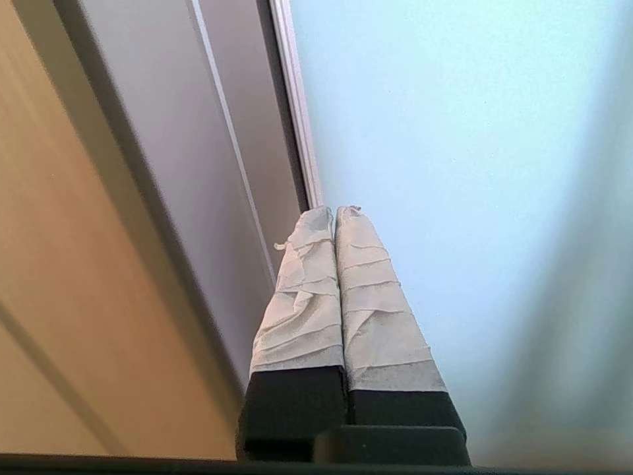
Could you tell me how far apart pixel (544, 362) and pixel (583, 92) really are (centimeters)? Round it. 39 cm
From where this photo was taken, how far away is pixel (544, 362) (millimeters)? Around 628 mm.
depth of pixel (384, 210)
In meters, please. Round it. About 0.48 m.
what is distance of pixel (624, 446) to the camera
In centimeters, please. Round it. Around 76 cm.
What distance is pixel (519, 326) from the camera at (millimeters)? That's 584 mm.
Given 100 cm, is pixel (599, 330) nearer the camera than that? yep
